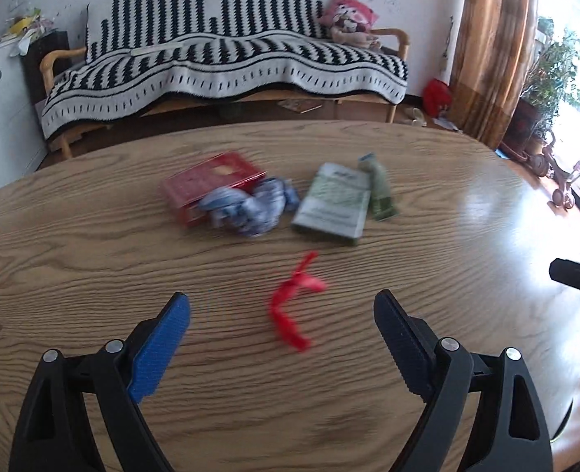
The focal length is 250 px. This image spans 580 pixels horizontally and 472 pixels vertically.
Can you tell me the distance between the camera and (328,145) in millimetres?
318

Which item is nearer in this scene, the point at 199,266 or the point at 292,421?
the point at 292,421

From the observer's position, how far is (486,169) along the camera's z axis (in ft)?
1.173

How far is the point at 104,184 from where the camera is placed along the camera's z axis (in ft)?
0.769

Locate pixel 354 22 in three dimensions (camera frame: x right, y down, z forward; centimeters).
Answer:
(36.7, -114.9, 97.7)

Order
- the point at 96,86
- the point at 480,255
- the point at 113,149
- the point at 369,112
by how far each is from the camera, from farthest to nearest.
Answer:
the point at 369,112 → the point at 96,86 → the point at 113,149 → the point at 480,255

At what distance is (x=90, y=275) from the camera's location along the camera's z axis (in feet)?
0.530

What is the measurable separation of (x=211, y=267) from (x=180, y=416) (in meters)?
0.111

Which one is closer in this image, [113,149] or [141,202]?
[141,202]

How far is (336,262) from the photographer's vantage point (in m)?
0.199

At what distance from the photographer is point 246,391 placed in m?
0.130

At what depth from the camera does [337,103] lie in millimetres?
1613

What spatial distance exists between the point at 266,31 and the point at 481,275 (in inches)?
56.04

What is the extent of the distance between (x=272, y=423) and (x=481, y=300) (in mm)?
204

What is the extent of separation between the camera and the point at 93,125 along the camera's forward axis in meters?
0.676

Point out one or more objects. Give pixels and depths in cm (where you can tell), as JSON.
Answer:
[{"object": "small green tube", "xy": [380, 191], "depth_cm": 23.6}, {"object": "red ribbon scrap", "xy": [278, 304], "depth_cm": 16.7}, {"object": "red box", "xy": [209, 182], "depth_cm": 20.9}, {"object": "green-and-white packet", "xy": [332, 205], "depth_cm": 22.0}, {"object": "brown curtain", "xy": [489, 40]}, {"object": "sofa", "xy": [221, 65], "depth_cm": 71.6}]

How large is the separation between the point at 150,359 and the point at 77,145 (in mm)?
1684

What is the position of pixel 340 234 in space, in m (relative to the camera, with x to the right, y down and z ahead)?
(0.040, -0.001, 0.197)
